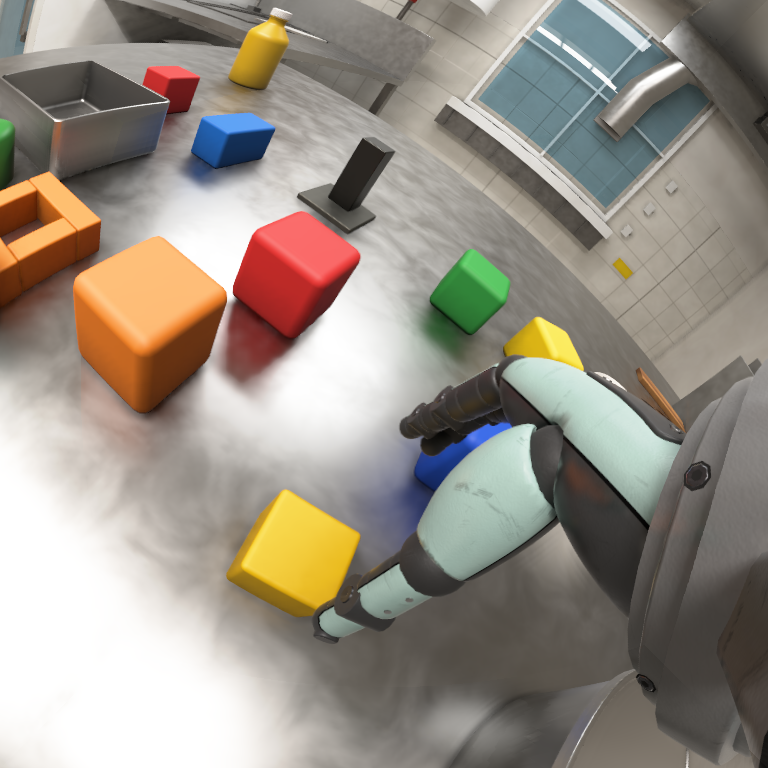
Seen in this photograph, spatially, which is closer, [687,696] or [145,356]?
[687,696]

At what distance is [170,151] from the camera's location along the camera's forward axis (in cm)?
34.1

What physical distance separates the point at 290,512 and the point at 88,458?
115 mm

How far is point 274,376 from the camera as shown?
258mm

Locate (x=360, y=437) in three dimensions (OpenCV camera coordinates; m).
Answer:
(-0.016, 0.037, 0.268)

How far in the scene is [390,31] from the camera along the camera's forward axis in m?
2.008

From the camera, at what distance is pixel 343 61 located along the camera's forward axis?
1533 mm

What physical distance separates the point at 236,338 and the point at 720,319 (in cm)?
398.8

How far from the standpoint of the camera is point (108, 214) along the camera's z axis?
0.249 m

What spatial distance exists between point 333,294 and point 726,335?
3708 millimetres

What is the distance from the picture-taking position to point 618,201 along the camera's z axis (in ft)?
8.552

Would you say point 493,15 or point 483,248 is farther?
point 493,15

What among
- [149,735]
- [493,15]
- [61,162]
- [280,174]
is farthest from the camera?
[493,15]

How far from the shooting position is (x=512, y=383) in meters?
0.100

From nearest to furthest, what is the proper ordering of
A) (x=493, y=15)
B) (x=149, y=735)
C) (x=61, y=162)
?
(x=149, y=735) → (x=61, y=162) → (x=493, y=15)

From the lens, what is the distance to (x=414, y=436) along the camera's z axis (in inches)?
6.96

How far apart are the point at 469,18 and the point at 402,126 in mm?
1206

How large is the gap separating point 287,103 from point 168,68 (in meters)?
0.325

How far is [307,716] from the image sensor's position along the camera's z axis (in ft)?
0.470

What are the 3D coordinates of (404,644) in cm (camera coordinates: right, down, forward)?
(1.2, 15.6, 19.4)

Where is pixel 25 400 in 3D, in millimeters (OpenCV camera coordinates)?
(-201, 9, 150)

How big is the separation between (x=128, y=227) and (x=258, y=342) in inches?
6.26

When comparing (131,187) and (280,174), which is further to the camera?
(280,174)
